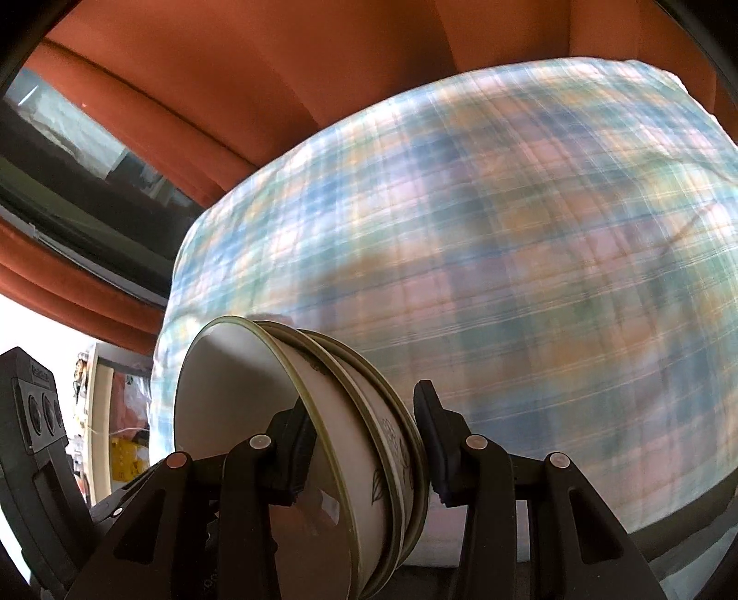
Distance, point (388, 396) to point (133, 290)?
A) 37 cm B) 72 cm C) 265 cm D) 138 cm
D
Distance, point (514, 98) to point (286, 431)?
A) 44 cm B) 78 cm C) 137 cm D) 241 cm
A
Distance, point (162, 425) to point (503, 420)?
A) 199 cm B) 25 cm C) 99 cm D) 50 cm
D
How do point (133, 290) and point (286, 431) compare, which is closer to the camera?
A) point (286, 431) B) point (133, 290)
A
what depth is point (388, 396) at
A) 6 cm B) 10 cm C) 26 cm D) 16 cm
B
What depth does the camera see point (424, 153) at?
A) 30 cm B) 8 cm C) 56 cm D) 16 cm
A
Of point (162, 425) and point (503, 420), which is a longer way from the camera?
A) point (503, 420) B) point (162, 425)
B
How far is point (514, 98) from where the picture was taken?
A) 26 cm B) 16 cm
A
